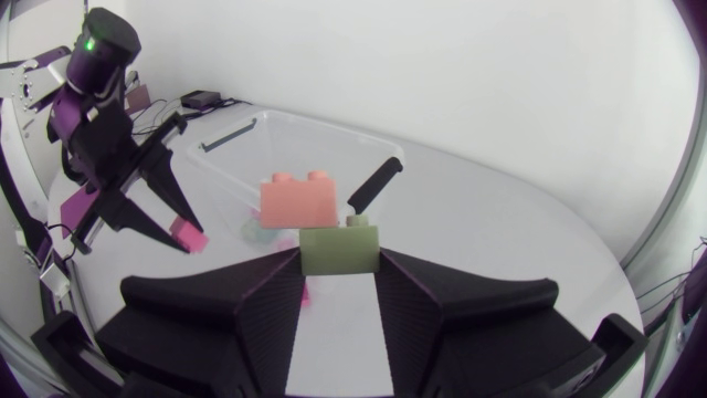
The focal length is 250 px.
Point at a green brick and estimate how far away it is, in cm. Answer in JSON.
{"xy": [339, 249], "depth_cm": 9.9}
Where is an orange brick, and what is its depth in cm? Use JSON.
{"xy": [298, 201], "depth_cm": 10.3}
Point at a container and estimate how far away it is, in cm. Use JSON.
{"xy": [330, 126], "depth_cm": 38.3}
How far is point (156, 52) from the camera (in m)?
1.28
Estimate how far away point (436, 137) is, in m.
0.70
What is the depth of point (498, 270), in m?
0.37
